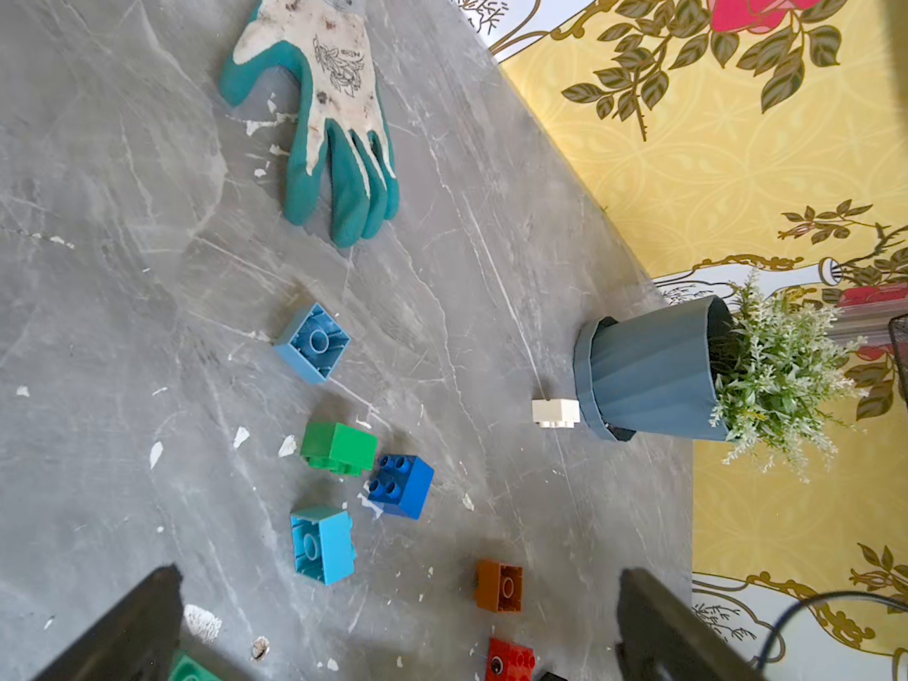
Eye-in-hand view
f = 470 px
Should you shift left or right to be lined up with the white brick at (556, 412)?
Right.
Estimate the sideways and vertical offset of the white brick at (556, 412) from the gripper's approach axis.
Right: 15.1 centimetres / down: 17.2 centimetres.
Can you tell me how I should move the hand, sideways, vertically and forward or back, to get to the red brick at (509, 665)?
Right: 8.8 centimetres / down: 27.9 centimetres / forward: 14.4 centimetres.
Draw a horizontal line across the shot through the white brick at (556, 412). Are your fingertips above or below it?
Below.
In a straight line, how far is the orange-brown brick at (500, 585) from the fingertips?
Roughly 30.0 centimetres.
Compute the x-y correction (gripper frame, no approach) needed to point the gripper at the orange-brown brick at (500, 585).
Right: 8.1 centimetres / down: 23.3 centimetres.
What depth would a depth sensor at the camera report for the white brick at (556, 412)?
Roughly 43.3 centimetres.
